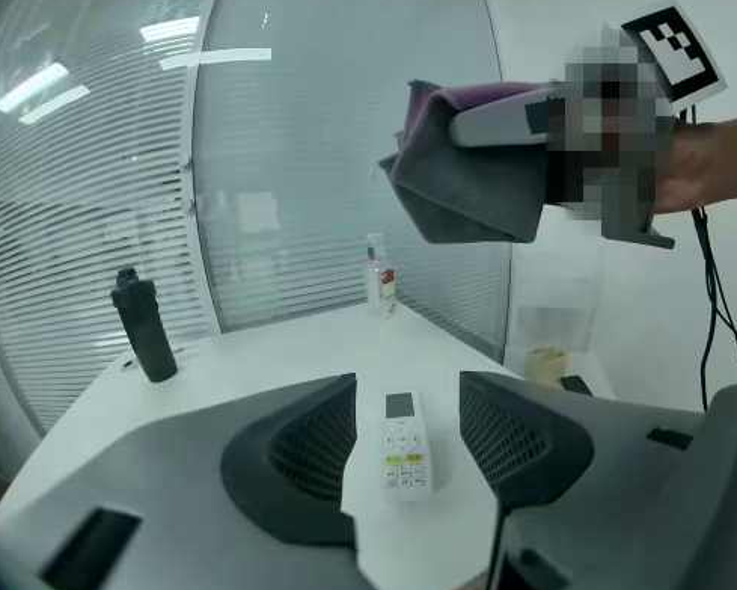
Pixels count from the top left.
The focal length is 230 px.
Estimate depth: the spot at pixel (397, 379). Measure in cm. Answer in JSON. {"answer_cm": 33.2}
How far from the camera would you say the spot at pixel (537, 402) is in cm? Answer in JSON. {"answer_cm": 5.7}
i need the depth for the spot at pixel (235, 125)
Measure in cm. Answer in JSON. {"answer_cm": 45.0}
